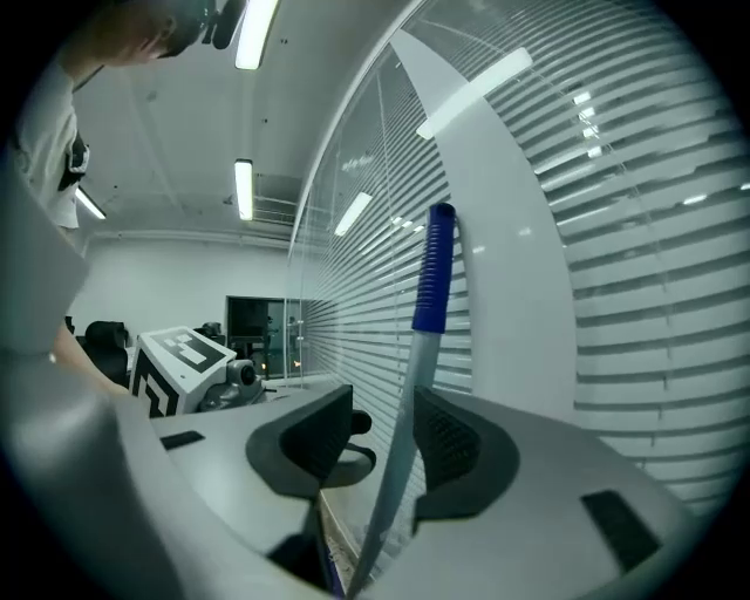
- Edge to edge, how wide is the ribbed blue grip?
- 2.6 centimeters.
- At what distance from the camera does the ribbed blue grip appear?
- 14.1 centimeters.
